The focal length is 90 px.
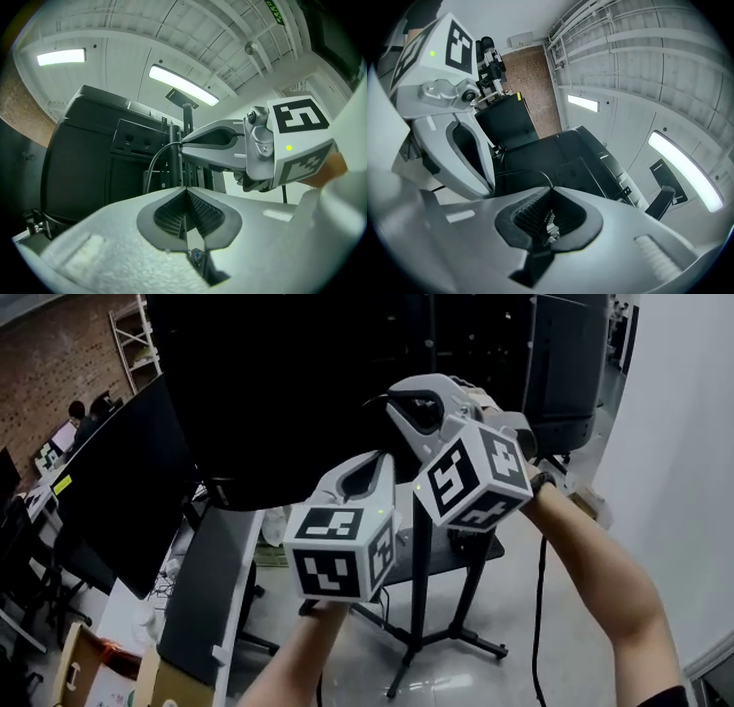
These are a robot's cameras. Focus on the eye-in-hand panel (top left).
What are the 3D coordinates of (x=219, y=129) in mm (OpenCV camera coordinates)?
(56, -26, 130)

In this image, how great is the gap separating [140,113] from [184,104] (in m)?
0.27

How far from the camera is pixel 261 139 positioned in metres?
0.08

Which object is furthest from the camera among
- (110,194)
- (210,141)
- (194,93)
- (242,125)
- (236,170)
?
(194,93)

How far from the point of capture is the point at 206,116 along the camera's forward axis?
7.213 feet

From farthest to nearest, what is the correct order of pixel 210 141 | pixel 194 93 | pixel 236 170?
pixel 194 93 > pixel 210 141 > pixel 236 170

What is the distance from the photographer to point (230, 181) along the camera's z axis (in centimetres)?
139.4

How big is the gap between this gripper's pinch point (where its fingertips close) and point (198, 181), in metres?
0.38

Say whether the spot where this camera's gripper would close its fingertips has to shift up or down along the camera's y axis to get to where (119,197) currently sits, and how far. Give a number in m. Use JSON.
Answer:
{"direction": "down", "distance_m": 0.121}

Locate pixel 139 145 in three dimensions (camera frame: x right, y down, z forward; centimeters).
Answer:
(-15.4, 0.0, 27.2)

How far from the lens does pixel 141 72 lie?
1.12 metres

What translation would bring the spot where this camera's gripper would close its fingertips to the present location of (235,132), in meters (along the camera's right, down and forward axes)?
(0.067, -0.073, 0.005)

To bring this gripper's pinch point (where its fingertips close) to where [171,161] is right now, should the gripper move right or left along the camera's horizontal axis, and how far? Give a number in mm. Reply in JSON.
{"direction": "left", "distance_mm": 55}

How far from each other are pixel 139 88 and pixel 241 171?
2005 mm

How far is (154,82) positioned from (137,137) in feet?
5.29

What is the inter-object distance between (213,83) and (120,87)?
5.981 ft

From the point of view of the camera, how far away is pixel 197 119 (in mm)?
2408

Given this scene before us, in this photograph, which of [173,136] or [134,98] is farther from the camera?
[134,98]

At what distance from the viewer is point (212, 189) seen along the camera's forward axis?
391mm

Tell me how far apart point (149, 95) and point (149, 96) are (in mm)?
35

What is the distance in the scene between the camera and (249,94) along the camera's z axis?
123.9 cm

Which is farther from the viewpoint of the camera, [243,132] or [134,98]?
[134,98]

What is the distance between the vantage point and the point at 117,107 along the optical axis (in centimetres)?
33.4

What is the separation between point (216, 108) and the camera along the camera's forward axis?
75.25 inches

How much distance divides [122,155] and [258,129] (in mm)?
320

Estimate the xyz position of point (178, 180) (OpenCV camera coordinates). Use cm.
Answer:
(-2.1, 12.1, 28.4)

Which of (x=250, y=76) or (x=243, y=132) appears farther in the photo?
(x=250, y=76)
